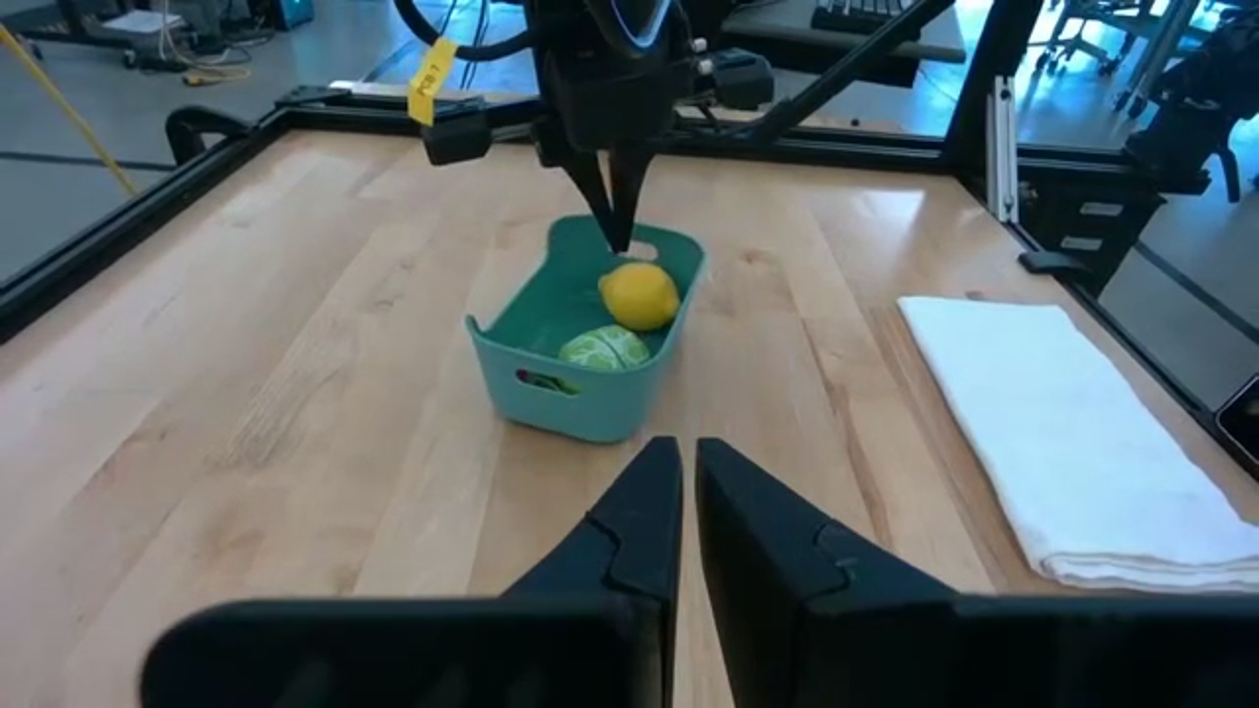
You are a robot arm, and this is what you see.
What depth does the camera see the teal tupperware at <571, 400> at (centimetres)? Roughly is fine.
31
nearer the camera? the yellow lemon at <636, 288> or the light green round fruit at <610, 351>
light green round fruit
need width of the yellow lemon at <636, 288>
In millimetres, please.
42
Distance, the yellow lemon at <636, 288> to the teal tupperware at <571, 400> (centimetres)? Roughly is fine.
10
